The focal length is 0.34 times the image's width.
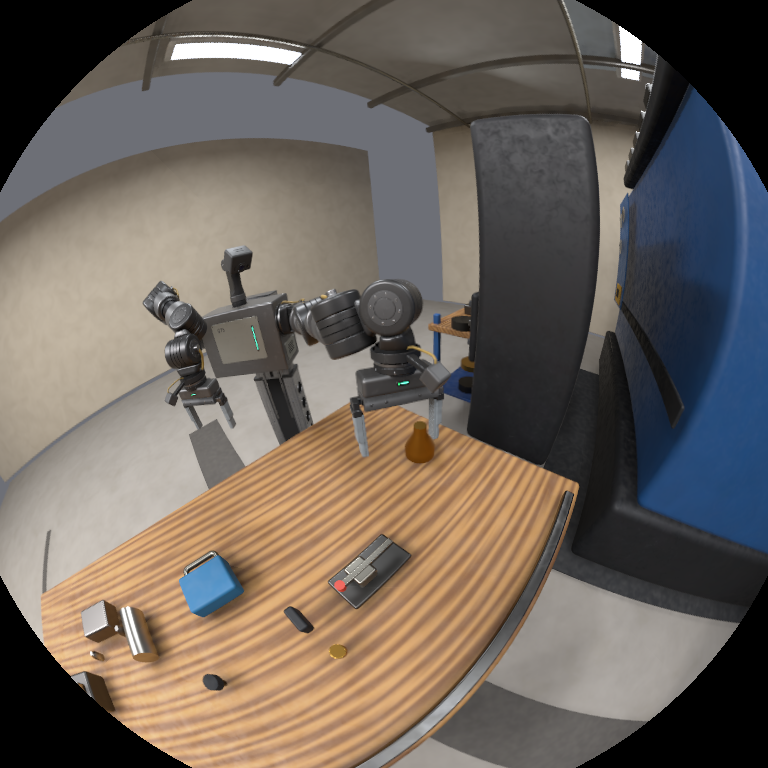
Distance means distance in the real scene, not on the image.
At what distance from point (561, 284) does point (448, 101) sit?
5.215 metres

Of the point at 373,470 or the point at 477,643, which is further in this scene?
the point at 373,470

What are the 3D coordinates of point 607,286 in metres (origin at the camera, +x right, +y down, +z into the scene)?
(4.098, -1.788, 3.245)

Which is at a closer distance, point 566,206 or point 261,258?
point 566,206

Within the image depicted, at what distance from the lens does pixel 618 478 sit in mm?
835

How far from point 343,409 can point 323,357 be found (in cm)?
271.2

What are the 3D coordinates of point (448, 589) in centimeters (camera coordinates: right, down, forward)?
(13.2, 41.9, 39.9)

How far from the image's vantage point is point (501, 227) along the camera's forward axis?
71.9 cm

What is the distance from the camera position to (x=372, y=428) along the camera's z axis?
34.50 inches

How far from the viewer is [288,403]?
4.078ft

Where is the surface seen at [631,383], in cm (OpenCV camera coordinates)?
(190.7, -0.4, 134.4)

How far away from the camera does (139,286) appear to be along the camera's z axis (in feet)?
9.836

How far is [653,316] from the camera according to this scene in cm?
101.1

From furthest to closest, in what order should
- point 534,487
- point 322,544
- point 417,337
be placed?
point 417,337 → point 534,487 → point 322,544

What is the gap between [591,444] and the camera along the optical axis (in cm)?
163.9

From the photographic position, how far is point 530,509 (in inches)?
20.89

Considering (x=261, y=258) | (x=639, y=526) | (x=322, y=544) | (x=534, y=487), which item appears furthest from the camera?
(x=261, y=258)

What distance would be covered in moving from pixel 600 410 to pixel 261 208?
6655mm

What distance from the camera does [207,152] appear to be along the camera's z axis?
2.789 m

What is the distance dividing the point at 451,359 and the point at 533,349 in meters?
2.370

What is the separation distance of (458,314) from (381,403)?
6.024 ft

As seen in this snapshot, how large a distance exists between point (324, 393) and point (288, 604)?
7.935ft

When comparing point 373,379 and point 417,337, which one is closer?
point 373,379
